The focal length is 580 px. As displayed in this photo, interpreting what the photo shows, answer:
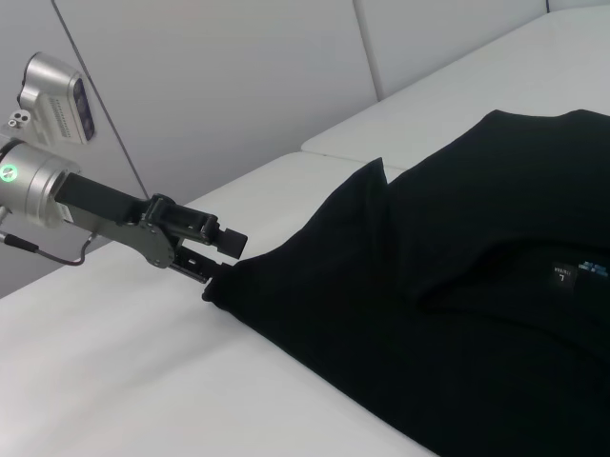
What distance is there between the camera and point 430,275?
44.7 centimetres

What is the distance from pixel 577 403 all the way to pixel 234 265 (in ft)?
1.09

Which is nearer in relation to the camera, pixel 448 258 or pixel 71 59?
pixel 448 258

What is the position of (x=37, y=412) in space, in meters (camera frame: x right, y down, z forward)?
(-0.217, 0.145, 0.464)

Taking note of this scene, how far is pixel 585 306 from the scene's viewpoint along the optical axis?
1.193ft

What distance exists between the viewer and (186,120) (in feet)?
2.79

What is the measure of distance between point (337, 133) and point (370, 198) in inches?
11.96

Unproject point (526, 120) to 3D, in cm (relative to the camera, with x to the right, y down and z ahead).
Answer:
(24.4, -12.5, 65.9)

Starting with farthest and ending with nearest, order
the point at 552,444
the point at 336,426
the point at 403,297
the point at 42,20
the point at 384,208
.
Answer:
the point at 42,20
the point at 384,208
the point at 403,297
the point at 336,426
the point at 552,444

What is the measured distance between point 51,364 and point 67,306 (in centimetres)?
11.2

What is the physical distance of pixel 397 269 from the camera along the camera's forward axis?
1.536 ft

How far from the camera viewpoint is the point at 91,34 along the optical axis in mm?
768

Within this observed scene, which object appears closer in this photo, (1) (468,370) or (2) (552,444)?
(2) (552,444)

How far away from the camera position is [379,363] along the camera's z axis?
37.9cm

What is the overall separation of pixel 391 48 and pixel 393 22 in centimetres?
3.9

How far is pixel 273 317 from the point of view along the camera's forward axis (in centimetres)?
46.2

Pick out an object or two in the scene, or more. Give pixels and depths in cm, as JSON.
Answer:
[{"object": "shirt", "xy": [457, 286], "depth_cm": 42.4}, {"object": "pale wall", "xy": [237, 77], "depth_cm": 85.7}]

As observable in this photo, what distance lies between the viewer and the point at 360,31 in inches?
36.02
